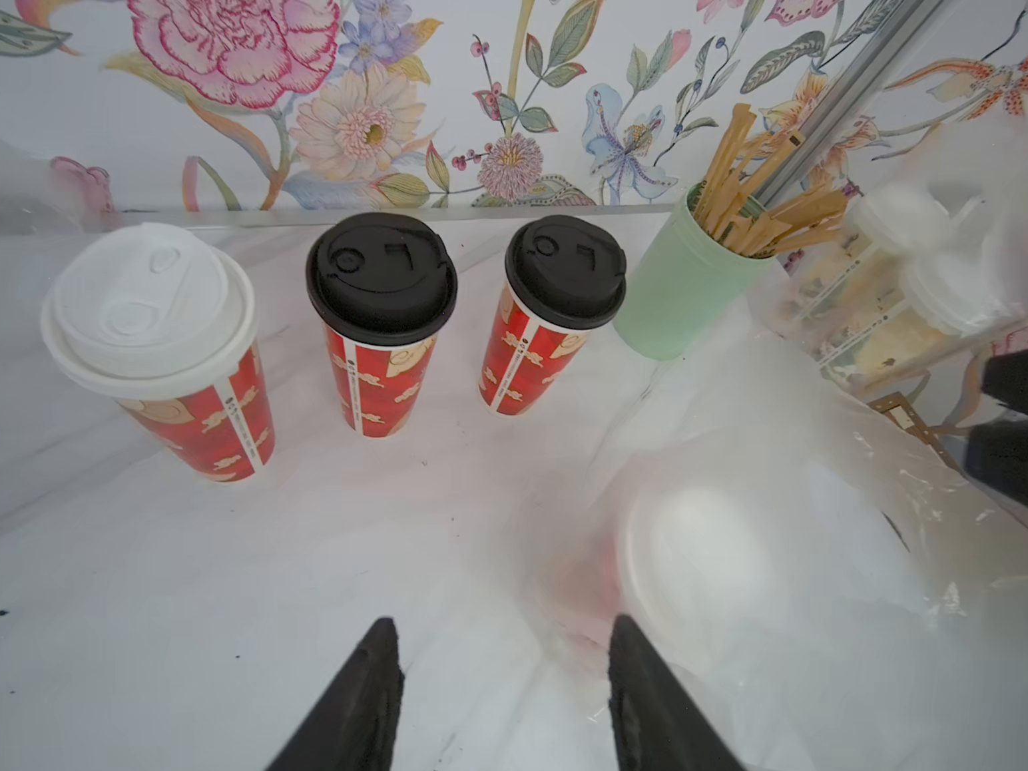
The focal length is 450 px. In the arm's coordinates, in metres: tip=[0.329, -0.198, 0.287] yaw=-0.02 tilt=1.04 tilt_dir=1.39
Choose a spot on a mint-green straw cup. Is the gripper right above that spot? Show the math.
Mint-green straw cup: pixel (682, 290)
Going straight down, the gripper lands at: (401, 672)
Gap right in the picture ≈ 0.223 m
Gap up in the picture ≈ 0.299 m
Picture right, in the arm's axes = (cos(yaw), sin(yaw)) = (cos(-0.02), sin(-0.02)) = (1.000, -0.020)
Picture up, in the arm's axes = (-sin(yaw), cos(yaw)) = (0.020, 1.000)
Move = gap right * picture right + gap up * picture up = 0.223 * (1.000, -0.020) + 0.299 * (0.020, 1.000) = (0.229, 0.295) m
Goal = tip + move = (0.329, -0.198) + (0.229, 0.295) = (0.558, 0.097) m
Distance to move = sqrt(0.229^2 + 0.295^2) = 0.373 m
Lined up (within 0.02 m)? 0.373 >= 0.02, so no
